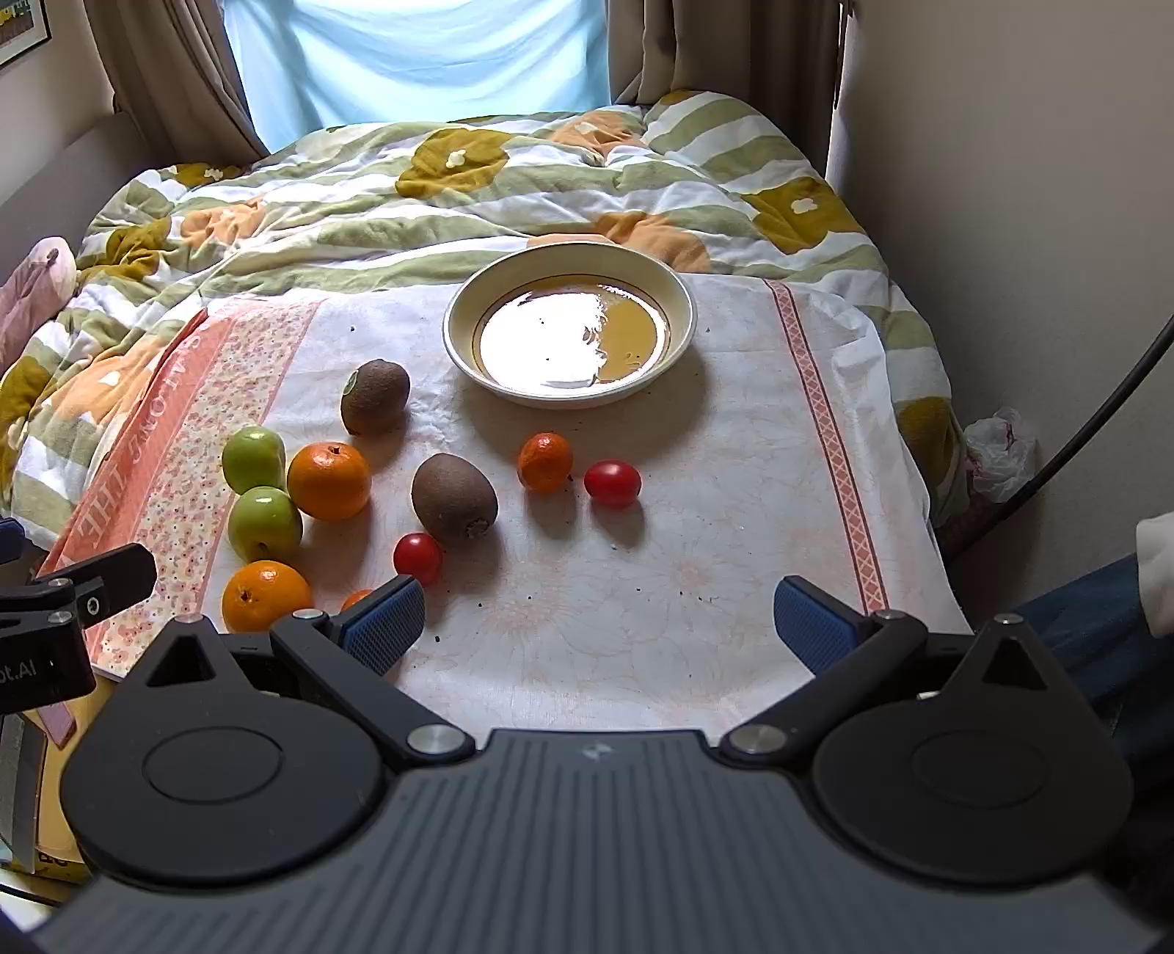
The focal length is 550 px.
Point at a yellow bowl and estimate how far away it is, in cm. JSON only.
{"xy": [601, 260], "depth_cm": 47.2}
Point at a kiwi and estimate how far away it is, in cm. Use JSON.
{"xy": [454, 501], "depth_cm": 31.4}
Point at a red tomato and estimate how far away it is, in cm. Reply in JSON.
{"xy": [613, 481], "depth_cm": 33.1}
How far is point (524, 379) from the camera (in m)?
0.408
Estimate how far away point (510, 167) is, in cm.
90.4
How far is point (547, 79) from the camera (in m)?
1.304
